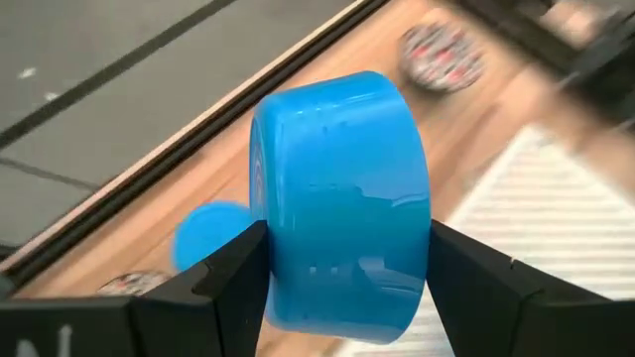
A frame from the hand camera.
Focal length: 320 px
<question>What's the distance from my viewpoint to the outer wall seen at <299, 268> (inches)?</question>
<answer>The depth is 3.8 in.</answer>
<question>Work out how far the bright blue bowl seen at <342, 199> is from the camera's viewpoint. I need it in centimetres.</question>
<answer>The camera is 9.4 cm from the bright blue bowl seen at <342, 199>.</answer>
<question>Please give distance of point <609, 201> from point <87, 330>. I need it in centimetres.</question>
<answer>Around 61.4 cm.</answer>
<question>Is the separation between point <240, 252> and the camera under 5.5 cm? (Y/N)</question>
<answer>N</answer>
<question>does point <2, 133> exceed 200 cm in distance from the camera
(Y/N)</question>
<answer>N</answer>
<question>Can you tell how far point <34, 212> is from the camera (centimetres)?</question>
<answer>Roughly 121.1 cm.</answer>
